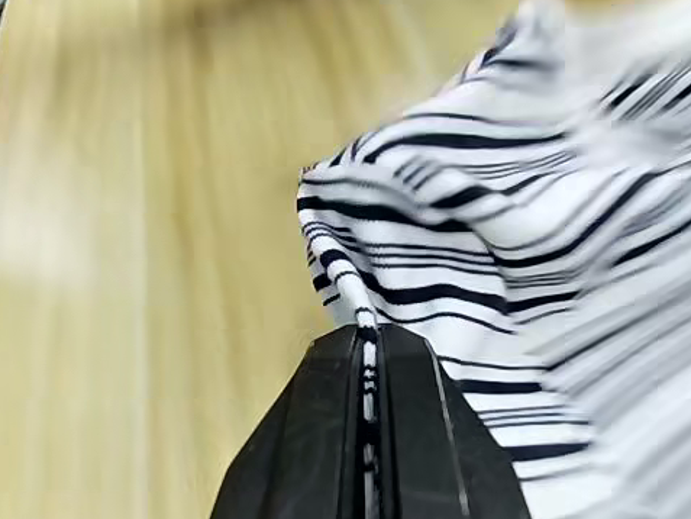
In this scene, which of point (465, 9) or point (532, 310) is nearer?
point (532, 310)

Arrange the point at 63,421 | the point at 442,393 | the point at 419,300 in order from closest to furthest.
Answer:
1. the point at 442,393
2. the point at 419,300
3. the point at 63,421

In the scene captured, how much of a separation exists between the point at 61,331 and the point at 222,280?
0.221 ft

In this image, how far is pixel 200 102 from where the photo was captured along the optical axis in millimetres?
242

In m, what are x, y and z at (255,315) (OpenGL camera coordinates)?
(-0.034, -0.022, -0.169)

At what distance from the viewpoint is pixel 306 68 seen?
0.24 meters

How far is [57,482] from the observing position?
0.15m

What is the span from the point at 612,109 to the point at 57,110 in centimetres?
27.0

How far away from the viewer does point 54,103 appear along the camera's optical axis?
0.847ft

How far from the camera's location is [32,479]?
0.508 feet

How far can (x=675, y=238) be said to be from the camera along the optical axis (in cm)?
13.9

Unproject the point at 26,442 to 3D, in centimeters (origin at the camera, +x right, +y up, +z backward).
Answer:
(-11.5, -6.7, -16.2)

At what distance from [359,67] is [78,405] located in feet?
0.65

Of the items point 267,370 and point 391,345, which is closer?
point 391,345

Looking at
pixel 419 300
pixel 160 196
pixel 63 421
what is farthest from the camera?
pixel 160 196

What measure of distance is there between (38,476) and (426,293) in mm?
149

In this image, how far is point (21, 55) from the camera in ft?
0.96

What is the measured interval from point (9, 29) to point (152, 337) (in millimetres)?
262

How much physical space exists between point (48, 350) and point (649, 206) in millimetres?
229

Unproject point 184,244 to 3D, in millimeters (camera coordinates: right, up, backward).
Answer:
(-68, 6, -195)

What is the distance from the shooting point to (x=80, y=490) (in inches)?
5.91

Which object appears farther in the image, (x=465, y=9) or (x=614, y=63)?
(x=465, y=9)

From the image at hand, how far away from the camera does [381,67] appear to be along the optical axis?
0.762 feet
